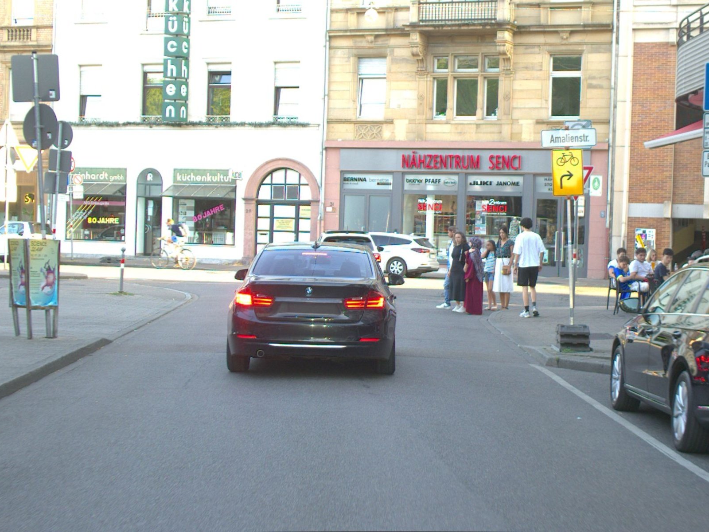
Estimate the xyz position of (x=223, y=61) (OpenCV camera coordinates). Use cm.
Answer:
(-497, -768, 5747)

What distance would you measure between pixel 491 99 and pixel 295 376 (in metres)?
44.7

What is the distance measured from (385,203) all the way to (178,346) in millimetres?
35280

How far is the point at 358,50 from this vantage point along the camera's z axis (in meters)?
55.2

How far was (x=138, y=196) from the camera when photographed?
63.5m

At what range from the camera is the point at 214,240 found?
194ft

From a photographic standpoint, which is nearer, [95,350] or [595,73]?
[95,350]

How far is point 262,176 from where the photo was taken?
56816 mm

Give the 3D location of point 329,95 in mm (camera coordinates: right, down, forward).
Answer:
(-943, -6219, 55721)

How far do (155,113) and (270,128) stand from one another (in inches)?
199

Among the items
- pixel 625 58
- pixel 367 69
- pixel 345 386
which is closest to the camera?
pixel 345 386

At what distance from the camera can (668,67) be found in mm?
50815

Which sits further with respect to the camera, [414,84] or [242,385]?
[414,84]

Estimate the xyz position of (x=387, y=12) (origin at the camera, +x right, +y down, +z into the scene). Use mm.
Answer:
(1166, -9056, 54623)

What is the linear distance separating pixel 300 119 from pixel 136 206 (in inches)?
412

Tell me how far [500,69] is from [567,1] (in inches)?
129

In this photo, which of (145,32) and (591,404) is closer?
(591,404)

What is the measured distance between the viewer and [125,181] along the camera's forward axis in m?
59.2

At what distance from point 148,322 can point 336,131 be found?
103 feet

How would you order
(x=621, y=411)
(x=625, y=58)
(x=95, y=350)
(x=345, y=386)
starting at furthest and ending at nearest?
(x=625, y=58) > (x=95, y=350) > (x=345, y=386) > (x=621, y=411)

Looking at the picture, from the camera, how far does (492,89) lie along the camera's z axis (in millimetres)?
59244

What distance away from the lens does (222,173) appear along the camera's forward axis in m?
57.5

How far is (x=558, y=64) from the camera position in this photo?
5230 cm
